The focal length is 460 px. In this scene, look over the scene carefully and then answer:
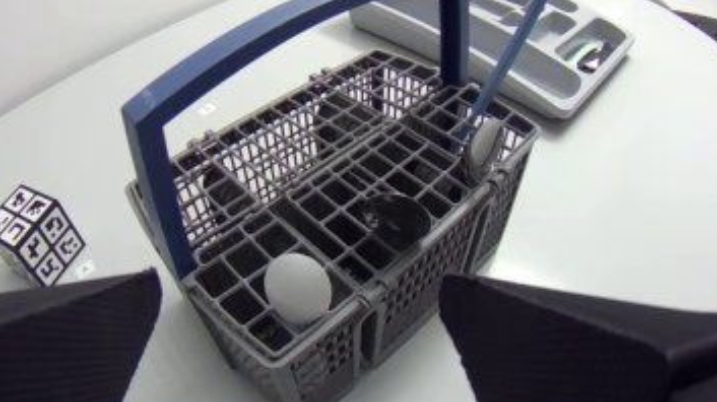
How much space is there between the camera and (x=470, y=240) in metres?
0.282

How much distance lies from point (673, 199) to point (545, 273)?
0.186m

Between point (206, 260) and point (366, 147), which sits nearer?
point (206, 260)

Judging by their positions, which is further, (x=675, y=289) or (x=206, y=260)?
(x=675, y=289)

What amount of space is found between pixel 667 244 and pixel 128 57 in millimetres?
716

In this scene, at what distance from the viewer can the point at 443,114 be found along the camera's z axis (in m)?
0.287

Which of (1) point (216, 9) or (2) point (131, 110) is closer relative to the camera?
(2) point (131, 110)

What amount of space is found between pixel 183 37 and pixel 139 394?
0.538 m

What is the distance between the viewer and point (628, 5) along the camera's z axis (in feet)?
2.369

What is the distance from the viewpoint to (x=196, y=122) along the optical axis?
0.480 meters

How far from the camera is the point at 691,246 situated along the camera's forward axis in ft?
1.151

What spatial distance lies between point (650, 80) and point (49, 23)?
2.840 feet

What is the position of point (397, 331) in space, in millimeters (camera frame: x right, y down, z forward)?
(25, 80, 273)

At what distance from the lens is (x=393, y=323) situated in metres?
0.260

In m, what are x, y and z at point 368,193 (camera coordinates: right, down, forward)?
(0.005, -0.004, 0.242)

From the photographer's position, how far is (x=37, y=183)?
0.418m

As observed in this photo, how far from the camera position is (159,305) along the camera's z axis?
100 millimetres
